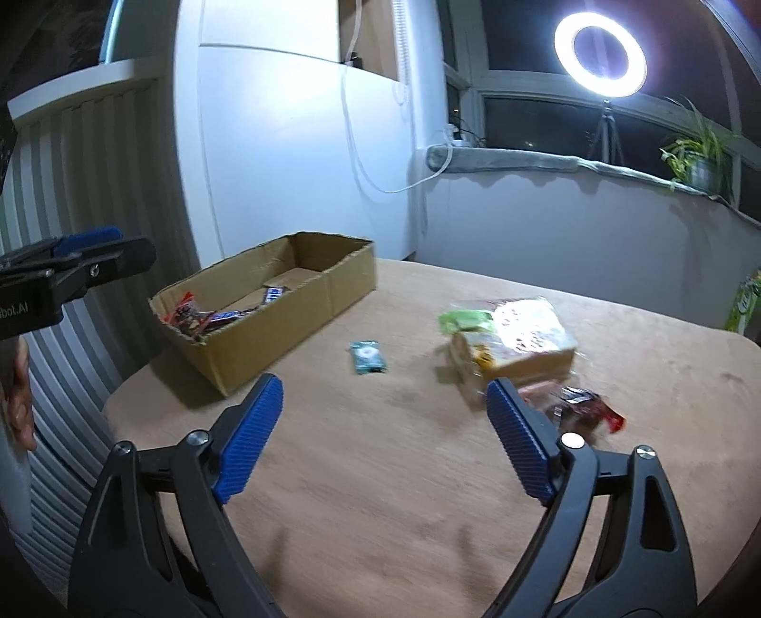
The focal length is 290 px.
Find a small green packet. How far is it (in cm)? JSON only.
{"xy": [367, 357], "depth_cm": 26.2}
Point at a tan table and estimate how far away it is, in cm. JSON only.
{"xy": [380, 499], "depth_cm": 14.4}
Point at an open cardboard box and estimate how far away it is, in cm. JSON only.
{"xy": [286, 327], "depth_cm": 26.7}
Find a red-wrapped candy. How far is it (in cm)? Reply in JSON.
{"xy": [588, 408], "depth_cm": 15.0}
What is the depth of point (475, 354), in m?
0.207
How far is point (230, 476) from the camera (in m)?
0.060
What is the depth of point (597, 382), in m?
0.204
